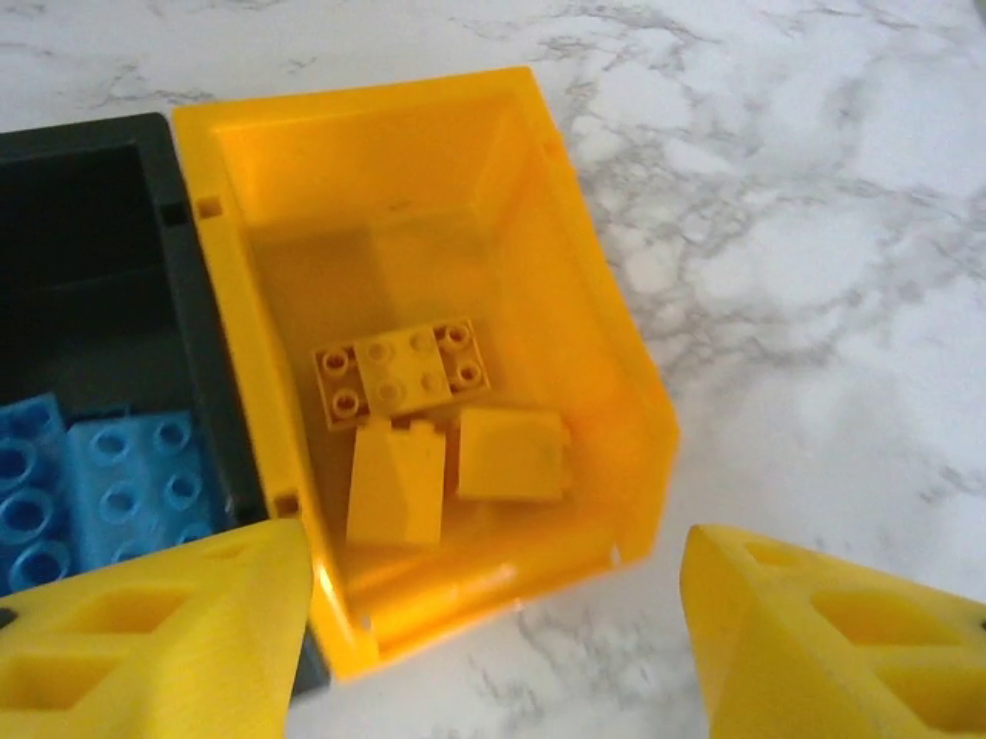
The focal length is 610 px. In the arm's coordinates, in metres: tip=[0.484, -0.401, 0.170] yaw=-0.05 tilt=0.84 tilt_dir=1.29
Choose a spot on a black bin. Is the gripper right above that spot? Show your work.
Black bin: pixel (93, 216)
Going straight down, the gripper lands at: (412, 549)
Gap right in the image: about -0.111 m
Gap up in the image: about 0.104 m
Image right, in the arm's axes = (cos(yaw), sin(yaw)) = (cos(-0.05), sin(-0.05)) = (0.999, -0.050)
Image up, in the arm's axes = (-sin(yaw), cos(yaw)) = (0.050, 0.999)
Move = gap right * image right + gap up * image up = -0.111 * (0.999, -0.050) + 0.104 * (0.050, 0.999) = (-0.106, 0.109) m
Target = tip + move = (0.484, -0.401) + (-0.106, 0.109) = (0.378, -0.292) m
Length of the move = sqrt((-0.106)^2 + 0.109^2) = 0.152 m
Lined up (within 0.02 m)? 0.152 >= 0.02, so no
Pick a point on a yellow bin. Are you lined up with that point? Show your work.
Yellow bin: pixel (617, 385)
Going straight down, the gripper lands at: (412, 549)
Gap right in the image: about 0.061 m
Gap up in the image: about 0.053 m
Image right, in the arm's axes = (cos(yaw), sin(yaw)) = (cos(-0.05), sin(-0.05)) = (0.999, -0.050)
Image up, in the arm's axes = (-sin(yaw), cos(yaw)) = (0.050, 0.999)
Move = gap right * image right + gap up * image up = 0.061 * (0.999, -0.050) + 0.053 * (0.050, 0.999) = (0.064, 0.050) m
Target = tip + move = (0.484, -0.401) + (0.064, 0.050) = (0.548, -0.351) m
Length of the move = sqrt(0.064^2 + 0.050^2) = 0.081 m
Lined up (within 0.02 m)? 0.081 >= 0.02, so no
